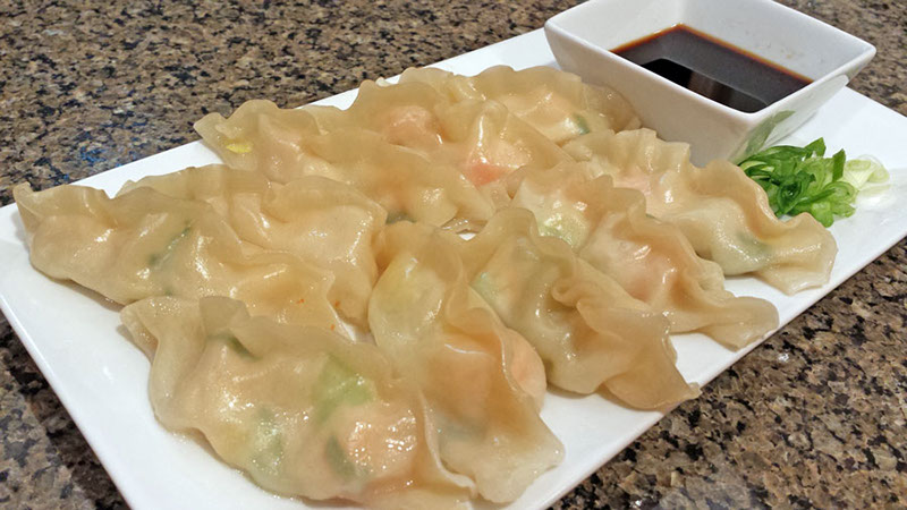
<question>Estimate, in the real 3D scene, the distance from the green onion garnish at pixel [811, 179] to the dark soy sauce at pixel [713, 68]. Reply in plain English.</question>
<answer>~2.6 inches</answer>
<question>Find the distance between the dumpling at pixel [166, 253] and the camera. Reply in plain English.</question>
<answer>It's 12.2 inches away.</answer>
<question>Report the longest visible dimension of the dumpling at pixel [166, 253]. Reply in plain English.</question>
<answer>That's around 3.5 inches.</answer>
